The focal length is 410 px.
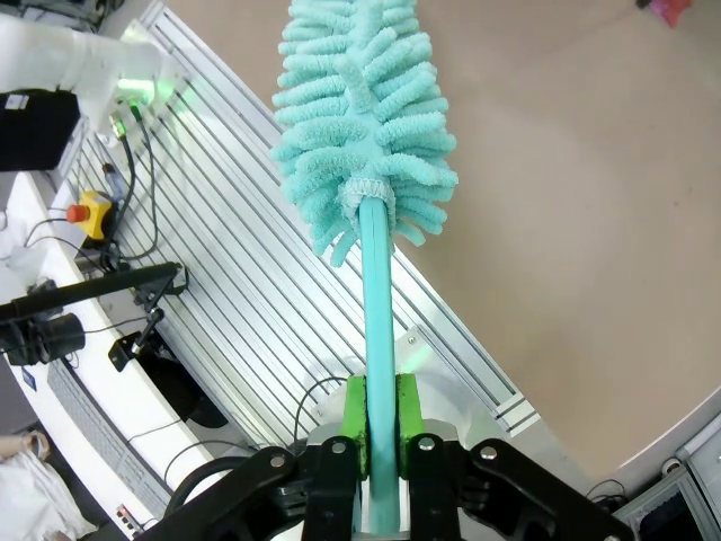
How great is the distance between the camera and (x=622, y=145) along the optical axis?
336mm

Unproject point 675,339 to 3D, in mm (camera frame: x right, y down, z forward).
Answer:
(350, 67, 350)

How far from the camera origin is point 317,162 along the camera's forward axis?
0.14m

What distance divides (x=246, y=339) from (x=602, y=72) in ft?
2.14

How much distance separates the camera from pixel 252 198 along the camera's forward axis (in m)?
0.63

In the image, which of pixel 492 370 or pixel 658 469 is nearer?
pixel 492 370

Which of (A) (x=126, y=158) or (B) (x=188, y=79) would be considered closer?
(B) (x=188, y=79)

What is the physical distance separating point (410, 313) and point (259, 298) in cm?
25.1

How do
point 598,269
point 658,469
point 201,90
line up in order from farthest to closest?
1. point 658,469
2. point 201,90
3. point 598,269

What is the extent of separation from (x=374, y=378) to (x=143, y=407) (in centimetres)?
71.6

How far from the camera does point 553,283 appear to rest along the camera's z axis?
0.39 meters

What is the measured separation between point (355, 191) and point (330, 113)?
0.03 m

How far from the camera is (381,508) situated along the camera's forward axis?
4.54 inches

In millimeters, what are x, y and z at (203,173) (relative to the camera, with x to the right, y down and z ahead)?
(-268, -183, 649)

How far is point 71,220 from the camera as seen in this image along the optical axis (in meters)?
0.65

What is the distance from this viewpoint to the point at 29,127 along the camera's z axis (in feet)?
4.91

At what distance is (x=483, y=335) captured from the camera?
41.8 centimetres

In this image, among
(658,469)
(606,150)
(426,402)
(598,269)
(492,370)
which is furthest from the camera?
(658,469)

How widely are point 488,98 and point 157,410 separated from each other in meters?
0.72

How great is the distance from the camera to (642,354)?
0.37 m

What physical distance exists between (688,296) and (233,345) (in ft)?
2.26

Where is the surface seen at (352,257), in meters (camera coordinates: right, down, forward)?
(-0.010, -0.032, 0.594)

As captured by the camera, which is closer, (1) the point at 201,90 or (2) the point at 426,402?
(2) the point at 426,402
